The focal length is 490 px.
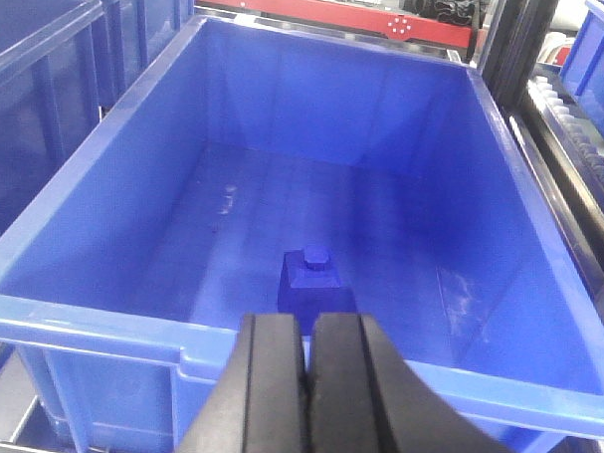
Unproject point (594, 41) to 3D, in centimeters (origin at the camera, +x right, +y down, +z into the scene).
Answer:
(58.7, -37.2, 97.7)

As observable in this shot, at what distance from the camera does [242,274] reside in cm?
50.5

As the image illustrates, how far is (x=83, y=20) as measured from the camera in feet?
1.833

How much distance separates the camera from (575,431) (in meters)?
0.255

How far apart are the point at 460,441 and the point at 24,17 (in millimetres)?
732

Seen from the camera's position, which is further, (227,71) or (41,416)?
(227,71)

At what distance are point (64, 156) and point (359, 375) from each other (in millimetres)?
580

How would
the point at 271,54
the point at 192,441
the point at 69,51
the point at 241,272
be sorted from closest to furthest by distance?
the point at 192,441
the point at 241,272
the point at 69,51
the point at 271,54

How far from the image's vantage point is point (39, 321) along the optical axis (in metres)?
0.253

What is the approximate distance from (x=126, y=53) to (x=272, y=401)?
0.737 meters

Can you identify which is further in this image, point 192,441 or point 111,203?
point 111,203

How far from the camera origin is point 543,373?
0.326m

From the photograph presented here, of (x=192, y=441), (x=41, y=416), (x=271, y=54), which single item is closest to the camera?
(x=192, y=441)

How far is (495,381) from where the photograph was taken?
25.8 cm

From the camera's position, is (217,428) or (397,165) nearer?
(217,428)

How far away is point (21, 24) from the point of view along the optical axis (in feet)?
2.066

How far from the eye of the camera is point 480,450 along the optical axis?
66 mm

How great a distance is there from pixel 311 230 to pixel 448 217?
0.510 feet

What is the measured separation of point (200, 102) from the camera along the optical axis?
611 mm

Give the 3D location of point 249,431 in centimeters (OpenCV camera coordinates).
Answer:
(-0.8, 3.1, 7.6)

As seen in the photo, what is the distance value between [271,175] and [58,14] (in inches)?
13.11

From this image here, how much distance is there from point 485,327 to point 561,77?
2.869ft

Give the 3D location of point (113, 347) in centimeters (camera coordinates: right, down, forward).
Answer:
(-9.5, 6.1, 25.2)
